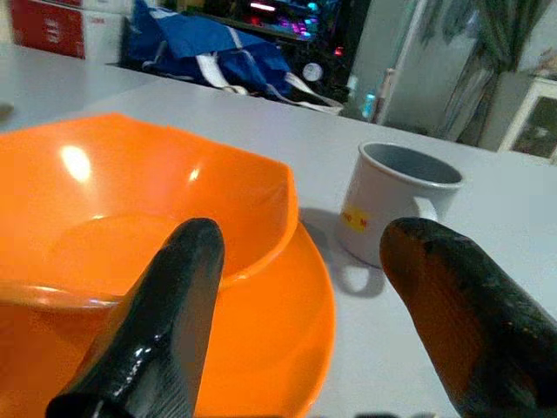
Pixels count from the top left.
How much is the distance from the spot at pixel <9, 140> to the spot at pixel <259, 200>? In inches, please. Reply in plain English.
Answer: Straight-line distance, the spot at pixel <9, 140> to the spot at pixel <259, 200>: 6.0 inches.
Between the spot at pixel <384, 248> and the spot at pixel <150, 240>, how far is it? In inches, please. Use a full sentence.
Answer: The distance from the spot at pixel <150, 240> to the spot at pixel <384, 248> is 6.6 inches.
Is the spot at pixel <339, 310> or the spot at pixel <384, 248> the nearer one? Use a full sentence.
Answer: The spot at pixel <339, 310> and the spot at pixel <384, 248> differ in depth, and the closer of them is the spot at pixel <384, 248>.
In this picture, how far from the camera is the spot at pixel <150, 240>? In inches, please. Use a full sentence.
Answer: The z-distance from the camera to the spot at pixel <150, 240> is 9.0 inches.
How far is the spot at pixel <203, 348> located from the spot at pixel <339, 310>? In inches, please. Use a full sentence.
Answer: From the spot at pixel <203, 348> to the spot at pixel <339, 310> it is 5.9 inches.
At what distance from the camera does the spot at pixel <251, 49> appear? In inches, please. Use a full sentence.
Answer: Looking through the camera, the spot at pixel <251, 49> is about 31.4 inches away.
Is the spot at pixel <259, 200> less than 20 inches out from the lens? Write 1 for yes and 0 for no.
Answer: 1
